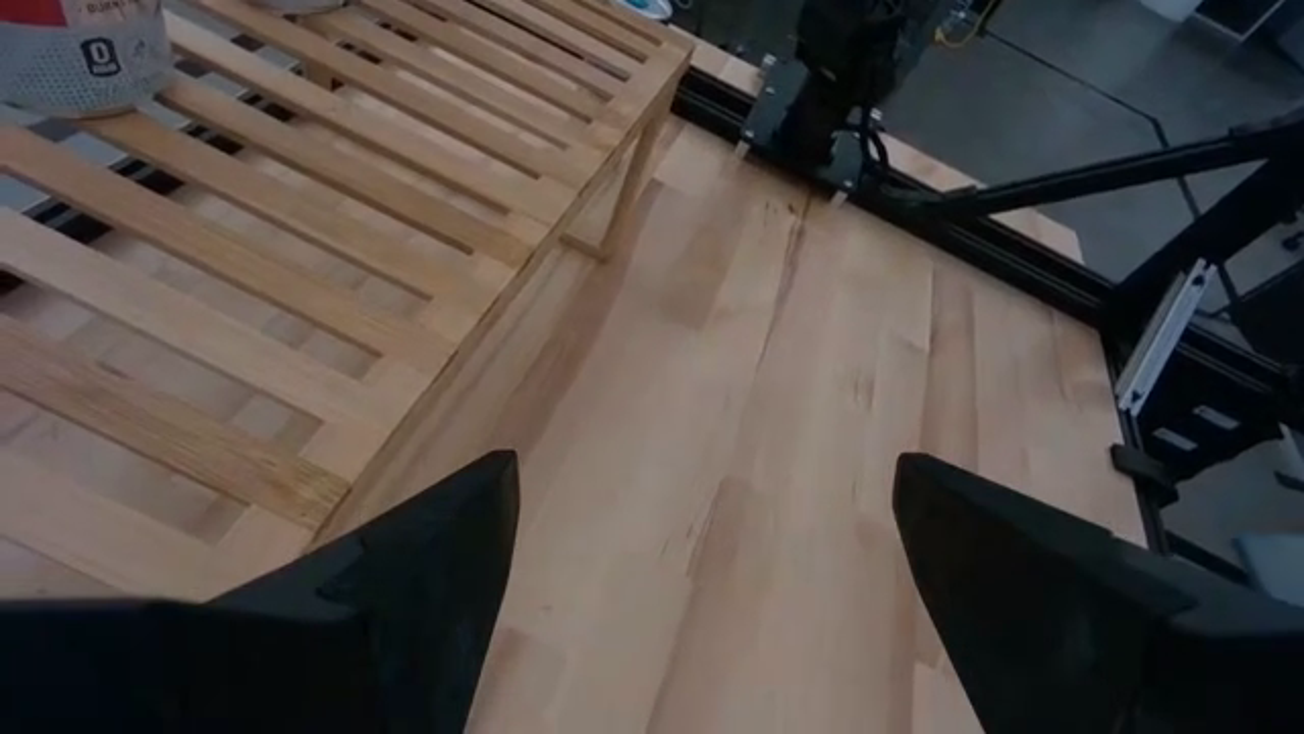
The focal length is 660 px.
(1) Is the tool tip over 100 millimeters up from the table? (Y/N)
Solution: Y
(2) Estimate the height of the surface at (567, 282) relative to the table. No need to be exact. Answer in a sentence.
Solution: It's 0 millimeters up.
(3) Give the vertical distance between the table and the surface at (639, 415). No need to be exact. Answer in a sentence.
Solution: It's 0 millimeters up.
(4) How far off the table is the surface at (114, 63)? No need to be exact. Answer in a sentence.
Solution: It's 188 millimeters up.
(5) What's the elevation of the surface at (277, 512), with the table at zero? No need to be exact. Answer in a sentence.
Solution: Its height is 171 millimeters.
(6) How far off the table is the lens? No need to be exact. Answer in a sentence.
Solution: The camera is at 329 millimeters.
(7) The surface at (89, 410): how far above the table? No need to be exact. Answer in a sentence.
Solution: It's 171 millimeters up.
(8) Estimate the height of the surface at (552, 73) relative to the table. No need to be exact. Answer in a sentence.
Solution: It's 164 millimeters up.
